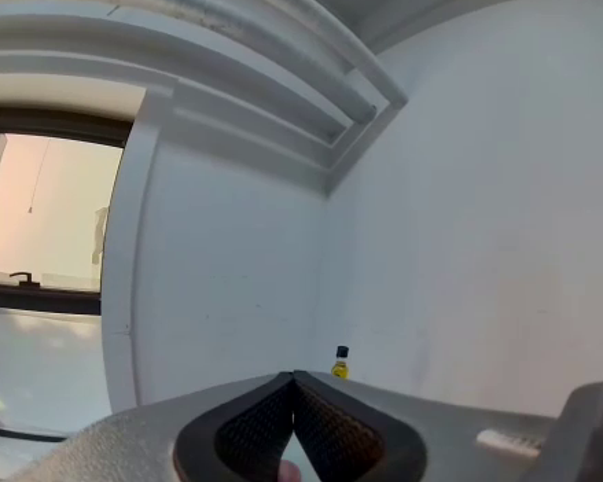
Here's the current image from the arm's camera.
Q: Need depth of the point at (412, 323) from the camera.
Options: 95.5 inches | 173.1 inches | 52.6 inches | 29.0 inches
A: 29.0 inches
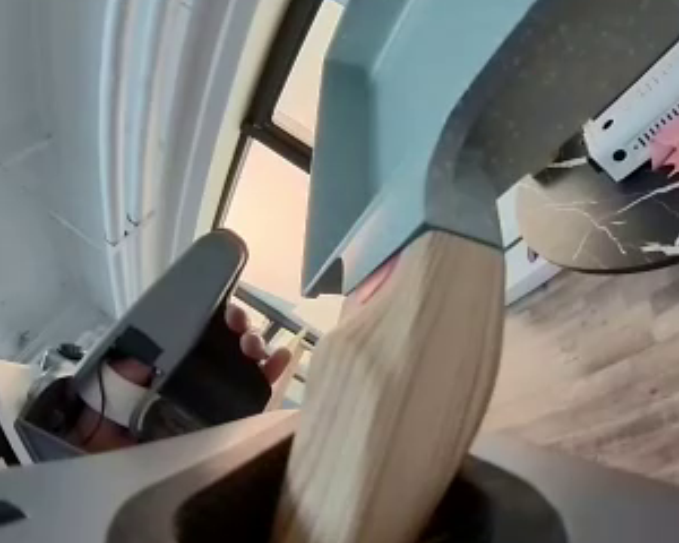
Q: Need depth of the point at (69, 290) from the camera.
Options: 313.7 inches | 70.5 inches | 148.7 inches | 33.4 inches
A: 148.7 inches
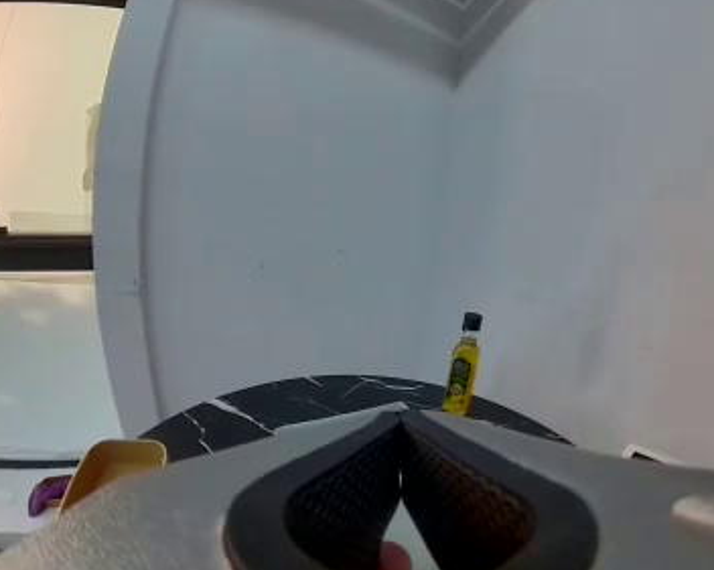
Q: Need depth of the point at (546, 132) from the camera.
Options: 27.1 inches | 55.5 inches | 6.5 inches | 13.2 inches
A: 27.1 inches
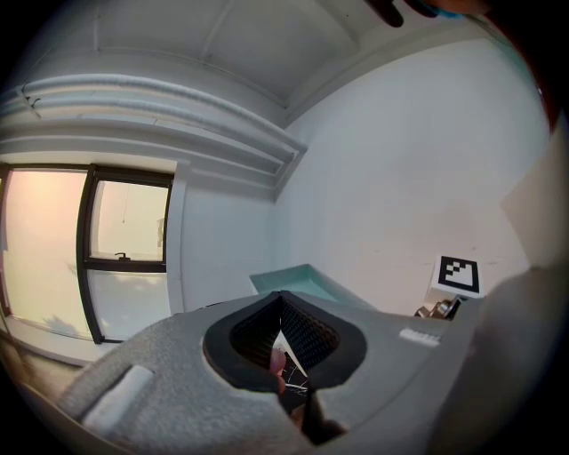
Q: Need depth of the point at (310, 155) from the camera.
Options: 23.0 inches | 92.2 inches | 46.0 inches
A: 46.0 inches
